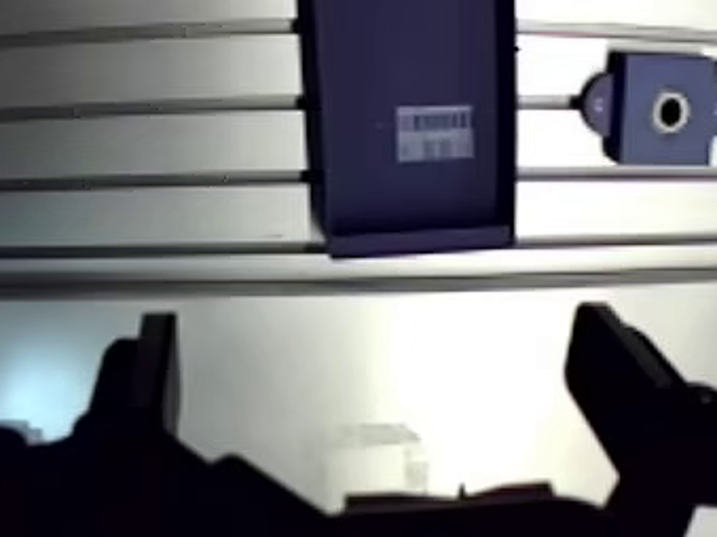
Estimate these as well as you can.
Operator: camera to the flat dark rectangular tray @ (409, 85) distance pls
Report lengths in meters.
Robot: 0.513 m
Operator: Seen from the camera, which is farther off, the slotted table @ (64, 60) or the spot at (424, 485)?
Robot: the spot at (424, 485)
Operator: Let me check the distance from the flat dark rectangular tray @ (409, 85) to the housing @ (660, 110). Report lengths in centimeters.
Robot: 17.9 cm
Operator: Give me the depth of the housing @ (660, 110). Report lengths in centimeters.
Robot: 52.7 cm
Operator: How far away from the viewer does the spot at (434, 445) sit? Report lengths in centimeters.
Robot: 61.2 cm
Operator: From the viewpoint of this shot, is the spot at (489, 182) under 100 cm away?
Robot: yes
